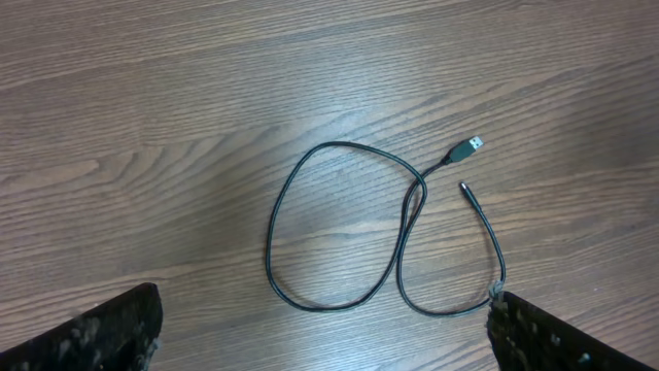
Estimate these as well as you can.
* **camera range to the surface at [173, 166]:** 13.6 inches
* **depth of the surface at [41, 279]:** 13.3 inches
* **point-to-point distance the surface at [558, 186]–the surface at [154, 249]:** 17.9 inches
* **distance camera to the surface at [249, 108]:** 13.8 inches
* **camera-to-surface at [554, 57] distance:** 15.0 inches
* **the surface at [558, 186] distance from lens:** 15.2 inches
* **the surface at [452, 173] camera distance:** 14.7 inches
